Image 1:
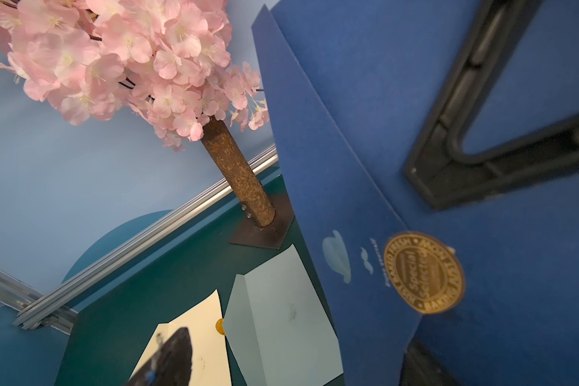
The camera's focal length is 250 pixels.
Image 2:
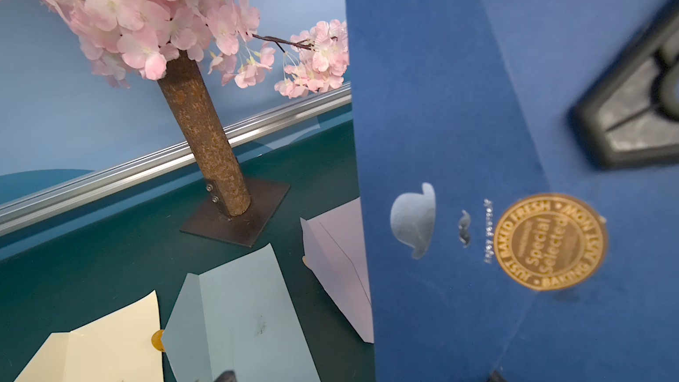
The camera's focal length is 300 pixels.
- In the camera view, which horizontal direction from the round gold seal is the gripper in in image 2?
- left
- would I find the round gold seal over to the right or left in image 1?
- right
